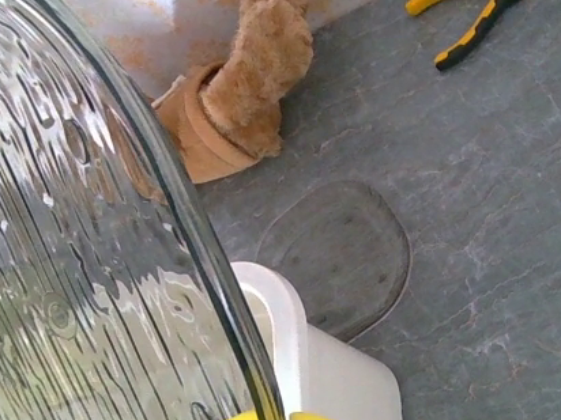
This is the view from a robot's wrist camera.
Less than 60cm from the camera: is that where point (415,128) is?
yep
